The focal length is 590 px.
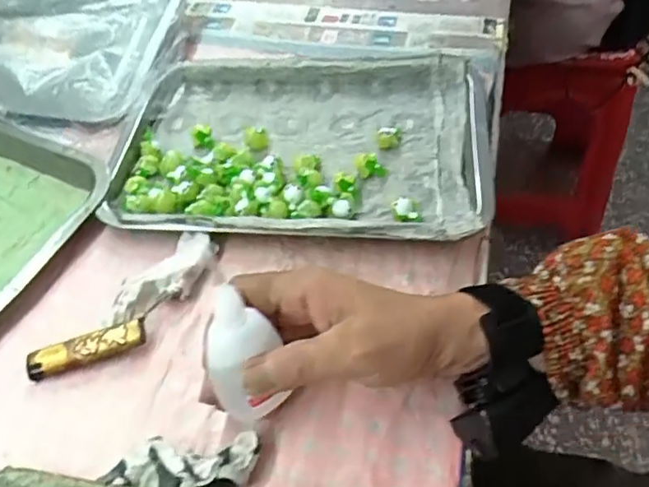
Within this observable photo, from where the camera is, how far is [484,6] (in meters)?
0.634

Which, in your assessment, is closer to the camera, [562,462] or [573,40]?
[562,462]

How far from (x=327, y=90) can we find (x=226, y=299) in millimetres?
286

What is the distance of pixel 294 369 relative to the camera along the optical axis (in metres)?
0.316

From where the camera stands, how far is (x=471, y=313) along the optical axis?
0.341 m

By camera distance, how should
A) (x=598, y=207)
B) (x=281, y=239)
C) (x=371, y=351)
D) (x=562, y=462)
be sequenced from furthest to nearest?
1. (x=598, y=207)
2. (x=562, y=462)
3. (x=281, y=239)
4. (x=371, y=351)

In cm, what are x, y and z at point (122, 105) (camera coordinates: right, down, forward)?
(-18.4, -12.5, 53.1)

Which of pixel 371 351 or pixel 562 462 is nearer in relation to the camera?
pixel 371 351

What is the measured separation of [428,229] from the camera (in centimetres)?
42.6

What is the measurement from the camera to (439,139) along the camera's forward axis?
50.5 cm

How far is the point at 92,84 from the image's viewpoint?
1.725ft

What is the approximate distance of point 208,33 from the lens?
619mm

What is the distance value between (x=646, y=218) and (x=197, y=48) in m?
1.117

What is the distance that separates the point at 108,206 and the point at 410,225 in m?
0.234

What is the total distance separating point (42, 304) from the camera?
420 mm

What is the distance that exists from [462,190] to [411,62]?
0.131 meters

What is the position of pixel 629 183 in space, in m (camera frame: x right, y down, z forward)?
(0.714, -0.142, 1.424)

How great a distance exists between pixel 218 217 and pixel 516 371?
0.230m

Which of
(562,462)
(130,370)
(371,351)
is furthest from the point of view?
(562,462)

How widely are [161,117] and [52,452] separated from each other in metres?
0.297

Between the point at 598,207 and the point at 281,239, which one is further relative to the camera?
the point at 598,207

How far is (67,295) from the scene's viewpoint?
42.7 centimetres

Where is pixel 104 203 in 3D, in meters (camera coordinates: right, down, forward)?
(-0.174, -0.032, 0.461)
